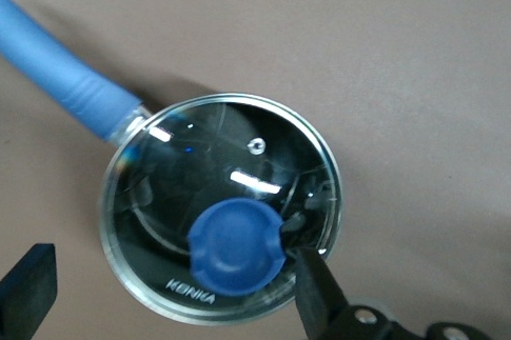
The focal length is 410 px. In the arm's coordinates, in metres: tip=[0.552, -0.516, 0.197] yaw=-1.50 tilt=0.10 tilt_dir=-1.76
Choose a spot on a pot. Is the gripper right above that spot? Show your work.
Pot: pixel (221, 207)
Spot straight below the gripper: (170, 186)
Error right in the picture ≈ 0.029 m
Error up in the picture ≈ -0.001 m
Picture right, in the arm's axes = (cos(yaw), sin(yaw)) = (cos(-1.50), sin(-1.50)) = (0.071, -0.997)
Picture up, in the arm's axes = (-sin(yaw), cos(yaw)) = (0.997, 0.071)
Move = error right · picture right + error up · picture up = 0.029 · (0.071, -0.997) + (-0.001) · (0.997, 0.071) = (0.001, -0.029) m
Target = tip + move = (0.552, -0.516) + (0.001, -0.029) = (0.553, -0.545) m
Length of the move = √(0.001² + (-0.029)²) = 0.029 m
Lined up (within 0.02 m)? 0.029 ≥ 0.02, so no
